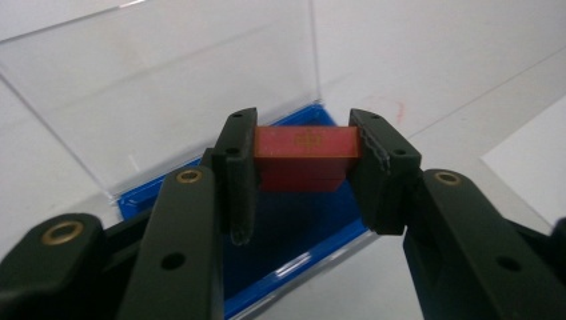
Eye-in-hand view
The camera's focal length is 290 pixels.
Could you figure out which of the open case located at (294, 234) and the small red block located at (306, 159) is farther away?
The open case.
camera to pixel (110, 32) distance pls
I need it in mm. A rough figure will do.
235 mm.
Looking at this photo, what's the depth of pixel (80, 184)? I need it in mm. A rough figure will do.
174 mm.
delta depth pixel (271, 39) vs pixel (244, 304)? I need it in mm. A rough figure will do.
103 mm.
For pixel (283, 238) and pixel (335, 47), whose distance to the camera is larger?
Pixel (335, 47).
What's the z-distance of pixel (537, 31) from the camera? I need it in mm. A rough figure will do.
248 mm.
